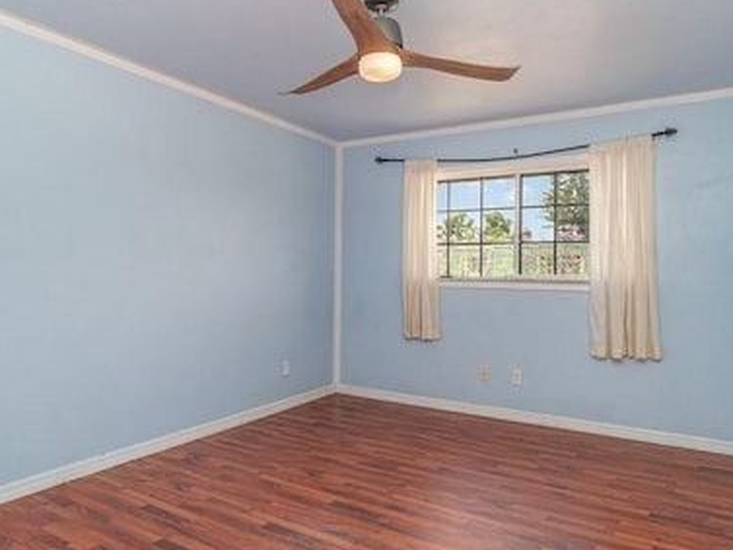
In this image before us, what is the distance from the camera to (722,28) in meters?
2.91

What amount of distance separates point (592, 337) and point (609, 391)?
406 mm

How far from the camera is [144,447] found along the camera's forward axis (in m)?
3.49

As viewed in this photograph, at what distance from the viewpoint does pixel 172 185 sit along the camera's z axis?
3.64 metres

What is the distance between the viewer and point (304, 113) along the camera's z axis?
4.38 metres

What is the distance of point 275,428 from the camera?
13.7ft

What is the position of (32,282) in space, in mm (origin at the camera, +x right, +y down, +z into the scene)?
(-1740, 38, 2845)

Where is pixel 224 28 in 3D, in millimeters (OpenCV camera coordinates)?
(-731, -1266, 2825)

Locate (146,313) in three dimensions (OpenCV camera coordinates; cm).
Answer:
(-139, 24, 349)

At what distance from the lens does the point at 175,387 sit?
372 centimetres

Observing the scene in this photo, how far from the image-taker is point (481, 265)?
483cm

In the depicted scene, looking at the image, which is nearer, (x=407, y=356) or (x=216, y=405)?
(x=216, y=405)

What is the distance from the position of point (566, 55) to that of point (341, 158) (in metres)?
2.57

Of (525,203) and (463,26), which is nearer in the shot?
(463,26)

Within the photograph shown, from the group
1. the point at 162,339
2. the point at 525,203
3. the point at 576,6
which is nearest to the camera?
the point at 576,6

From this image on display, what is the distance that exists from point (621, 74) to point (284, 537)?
10.7 ft

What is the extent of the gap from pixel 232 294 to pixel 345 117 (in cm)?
166

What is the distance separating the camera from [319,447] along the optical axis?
3.76 m

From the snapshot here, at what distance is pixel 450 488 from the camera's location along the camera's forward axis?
3120 millimetres

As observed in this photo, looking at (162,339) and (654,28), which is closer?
(654,28)

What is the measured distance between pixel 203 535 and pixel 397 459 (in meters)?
1.42

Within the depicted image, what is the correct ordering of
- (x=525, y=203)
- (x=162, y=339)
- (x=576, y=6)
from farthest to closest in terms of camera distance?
(x=525, y=203)
(x=162, y=339)
(x=576, y=6)

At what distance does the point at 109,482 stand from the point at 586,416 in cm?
328
